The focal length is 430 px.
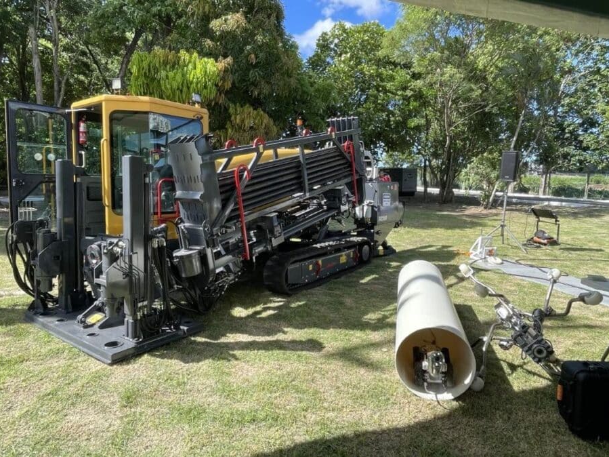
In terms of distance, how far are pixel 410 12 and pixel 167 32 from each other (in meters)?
8.91

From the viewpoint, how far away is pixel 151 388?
10.2ft

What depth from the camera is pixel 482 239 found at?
777 cm

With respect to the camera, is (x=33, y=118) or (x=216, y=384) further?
(x=33, y=118)

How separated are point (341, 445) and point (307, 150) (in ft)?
13.8

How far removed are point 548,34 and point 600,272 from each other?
1180cm

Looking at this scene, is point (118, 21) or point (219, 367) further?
point (118, 21)

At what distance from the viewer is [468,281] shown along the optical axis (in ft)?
20.2

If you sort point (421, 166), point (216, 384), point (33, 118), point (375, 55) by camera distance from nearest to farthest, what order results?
point (216, 384), point (33, 118), point (375, 55), point (421, 166)

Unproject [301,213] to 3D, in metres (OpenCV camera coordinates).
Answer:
(-0.04, -0.19, 5.67)

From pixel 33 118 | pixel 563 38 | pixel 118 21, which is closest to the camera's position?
pixel 33 118

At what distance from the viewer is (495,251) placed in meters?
7.95

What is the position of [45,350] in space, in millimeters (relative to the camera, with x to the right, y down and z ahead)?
(-2222, 1044, 3698)

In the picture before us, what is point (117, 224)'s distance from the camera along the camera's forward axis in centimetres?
456

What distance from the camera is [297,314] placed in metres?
4.71

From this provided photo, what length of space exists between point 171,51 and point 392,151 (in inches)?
520

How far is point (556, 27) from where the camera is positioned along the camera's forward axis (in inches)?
94.0

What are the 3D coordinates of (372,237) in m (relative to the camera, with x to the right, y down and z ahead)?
(1.14, 0.15, 7.05)

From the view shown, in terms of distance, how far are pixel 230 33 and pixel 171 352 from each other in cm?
912

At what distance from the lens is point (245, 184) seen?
4.51 meters

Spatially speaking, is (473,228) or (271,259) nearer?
(271,259)

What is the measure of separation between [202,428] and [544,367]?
2666 mm

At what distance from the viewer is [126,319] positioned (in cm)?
369
